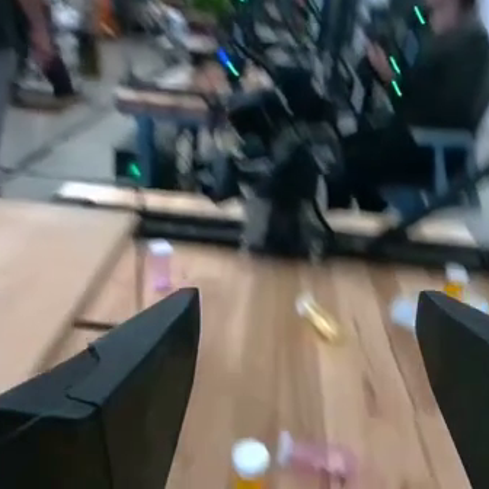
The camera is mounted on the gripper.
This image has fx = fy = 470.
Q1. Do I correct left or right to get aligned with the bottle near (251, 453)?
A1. left

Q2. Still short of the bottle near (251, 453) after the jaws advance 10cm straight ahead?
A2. yes

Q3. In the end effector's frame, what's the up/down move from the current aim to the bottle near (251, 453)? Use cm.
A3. down: 21.0

